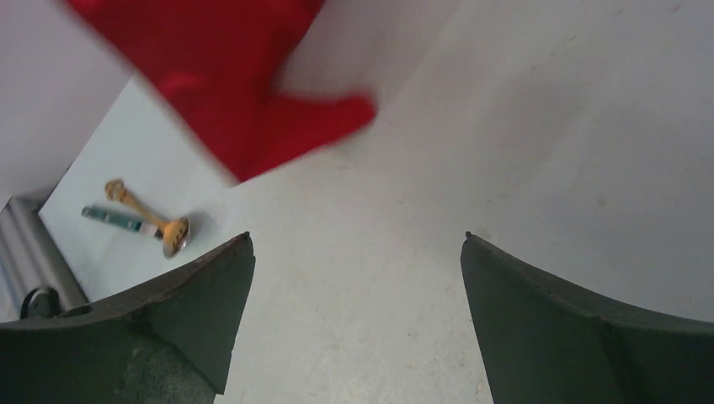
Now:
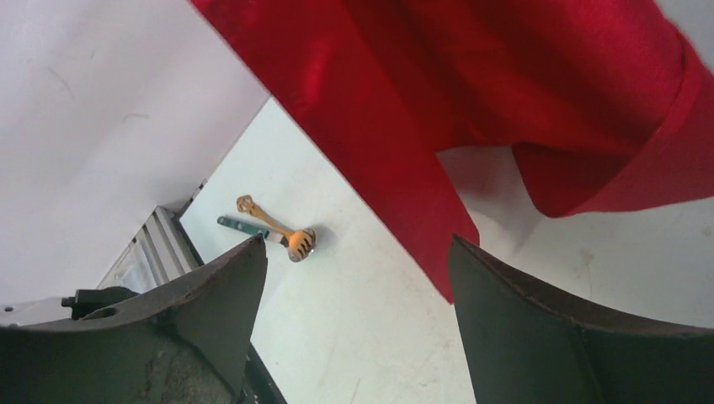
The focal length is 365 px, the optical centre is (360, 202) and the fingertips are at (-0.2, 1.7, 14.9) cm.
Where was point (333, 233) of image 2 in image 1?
[214, 220]
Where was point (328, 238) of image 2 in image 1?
[209, 227]
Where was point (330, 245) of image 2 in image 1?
[211, 234]
